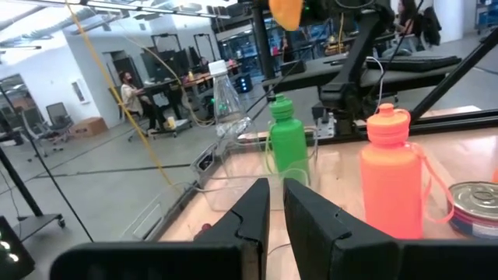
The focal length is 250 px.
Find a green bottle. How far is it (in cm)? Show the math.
Location: (288, 137)
Endpoints: (270, 142), (304, 137)
Apparent size = √((304 − 270)² + (142 − 137)²) = 34 px
Physical size ≈ 6.9 cm
Distance = focal length × physical size / apparent size = 250 × 6.9 / 34 = 50.7 cm
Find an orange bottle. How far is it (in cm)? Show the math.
Location: (391, 156)
Endpoints: (363, 191), (425, 159)
Apparent size = √((425 − 363)² + (191 − 159)²) = 70 px
Physical size ≈ 8.6 cm
Distance = focal length × physical size / apparent size = 250 × 8.6 / 70 = 30.7 cm
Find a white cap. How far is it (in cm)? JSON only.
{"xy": [219, 65], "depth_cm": 45.4}
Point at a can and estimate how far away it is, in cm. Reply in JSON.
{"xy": [475, 220], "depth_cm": 31.4}
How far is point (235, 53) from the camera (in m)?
5.556
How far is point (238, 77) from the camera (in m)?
5.610
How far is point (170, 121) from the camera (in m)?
4.465
